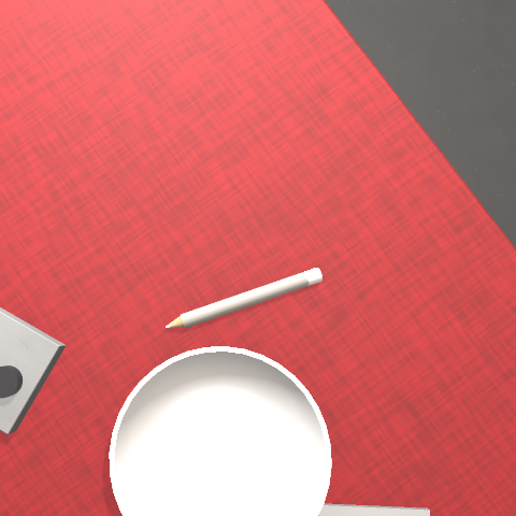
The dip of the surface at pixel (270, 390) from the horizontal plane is 38 degrees.
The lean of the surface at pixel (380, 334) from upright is 90 degrees.
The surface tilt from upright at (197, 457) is 90 degrees.
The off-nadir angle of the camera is 8 degrees.
